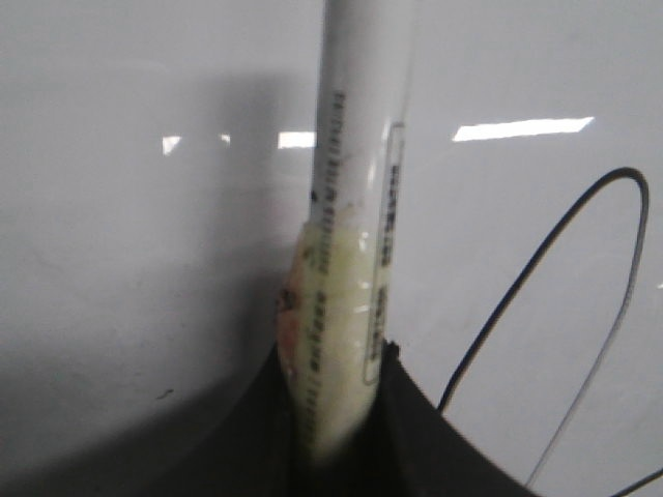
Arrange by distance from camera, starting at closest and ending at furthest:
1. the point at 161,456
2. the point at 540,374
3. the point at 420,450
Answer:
the point at 420,450
the point at 161,456
the point at 540,374

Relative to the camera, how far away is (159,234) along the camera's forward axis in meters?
0.106

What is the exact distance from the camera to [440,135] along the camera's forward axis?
0.126 metres

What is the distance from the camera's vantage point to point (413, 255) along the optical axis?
13.2 cm

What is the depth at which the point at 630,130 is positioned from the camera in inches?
5.87

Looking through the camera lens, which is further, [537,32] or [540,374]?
[540,374]

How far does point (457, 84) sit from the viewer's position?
0.409 feet

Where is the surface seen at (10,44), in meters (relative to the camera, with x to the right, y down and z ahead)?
(-0.056, -0.032, 0.090)

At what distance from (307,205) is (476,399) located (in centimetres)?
8.1

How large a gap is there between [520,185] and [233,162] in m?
0.078

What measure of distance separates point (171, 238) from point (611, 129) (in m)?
0.123

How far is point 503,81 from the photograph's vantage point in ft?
0.424

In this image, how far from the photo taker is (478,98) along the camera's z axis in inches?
5.02

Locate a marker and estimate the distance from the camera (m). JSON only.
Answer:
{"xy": [352, 238], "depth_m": 0.078}

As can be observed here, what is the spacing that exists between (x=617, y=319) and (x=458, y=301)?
0.210 ft

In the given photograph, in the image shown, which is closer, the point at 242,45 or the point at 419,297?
the point at 242,45

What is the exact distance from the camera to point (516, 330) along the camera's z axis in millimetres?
151

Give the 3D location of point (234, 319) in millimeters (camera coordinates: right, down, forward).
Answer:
(-22, 21, 118)
